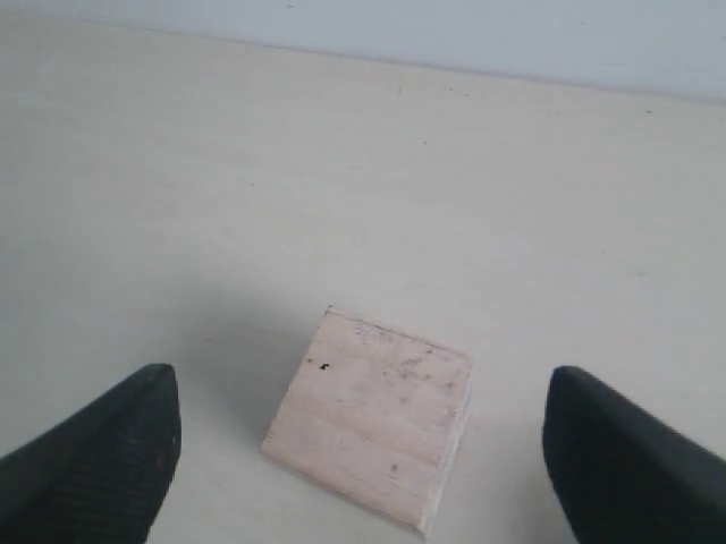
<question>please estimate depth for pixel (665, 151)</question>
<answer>About 30.2 cm.</answer>
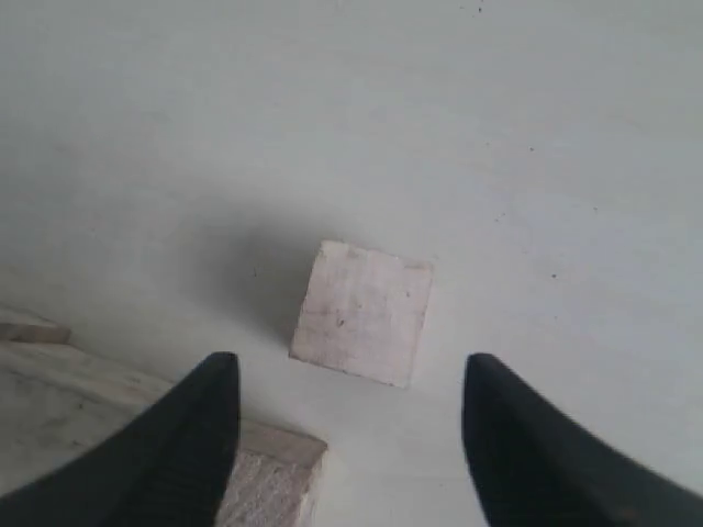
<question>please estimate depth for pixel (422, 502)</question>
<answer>About 19.7 cm.</answer>
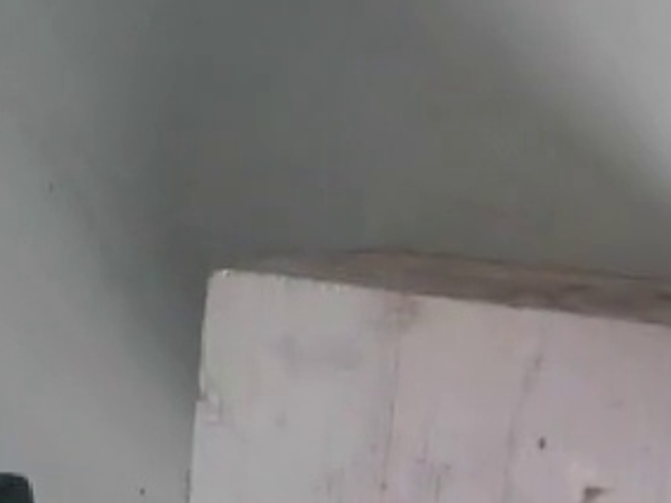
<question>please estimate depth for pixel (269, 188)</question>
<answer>About 25.3 cm.</answer>
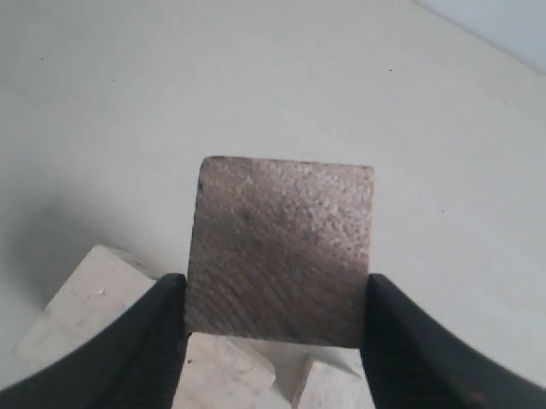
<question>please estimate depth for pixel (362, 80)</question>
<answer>About 37.9 cm.</answer>
